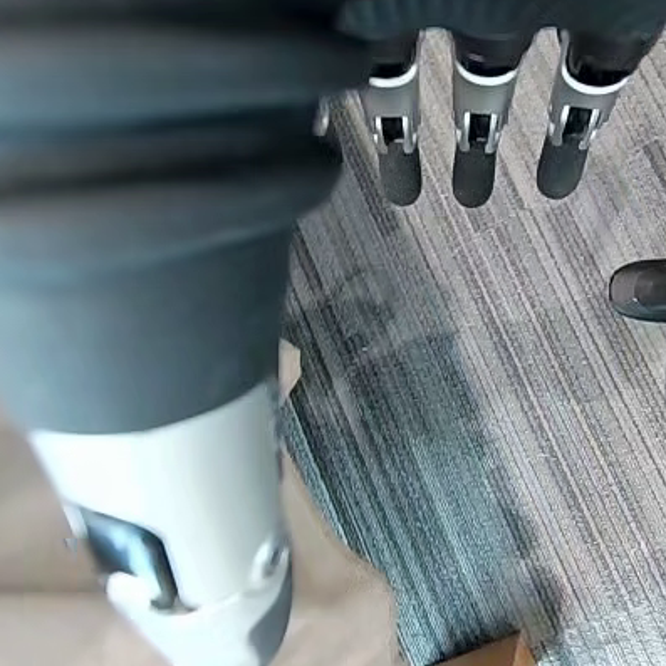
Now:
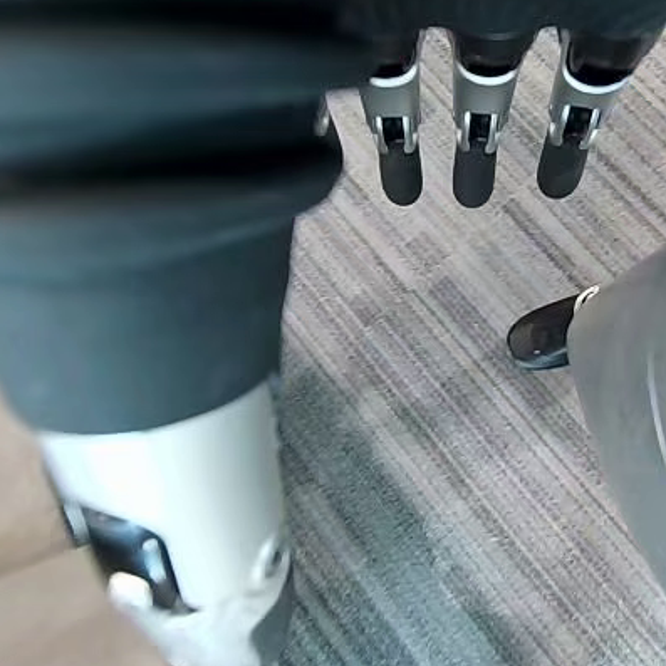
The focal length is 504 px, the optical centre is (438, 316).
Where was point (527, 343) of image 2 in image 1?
[629, 289]
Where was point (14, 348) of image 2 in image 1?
on the gripper
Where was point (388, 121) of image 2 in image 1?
on the gripper
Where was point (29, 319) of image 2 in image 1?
on the gripper
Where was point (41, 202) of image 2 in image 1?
on the gripper
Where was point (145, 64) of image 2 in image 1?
on the gripper
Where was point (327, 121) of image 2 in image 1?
on the gripper
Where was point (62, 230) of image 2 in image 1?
on the gripper
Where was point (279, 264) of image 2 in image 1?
on the gripper
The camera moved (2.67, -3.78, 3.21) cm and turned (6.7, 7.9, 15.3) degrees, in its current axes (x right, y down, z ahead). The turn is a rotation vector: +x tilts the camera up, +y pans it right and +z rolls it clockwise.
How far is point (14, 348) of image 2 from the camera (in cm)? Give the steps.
Match in image 1: it moves with the camera, so can't triangulate
Estimated depth ≈ 5.5 cm
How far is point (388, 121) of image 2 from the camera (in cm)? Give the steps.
Match in image 1: it moves with the camera, so can't triangulate
Estimated depth ≈ 16.0 cm
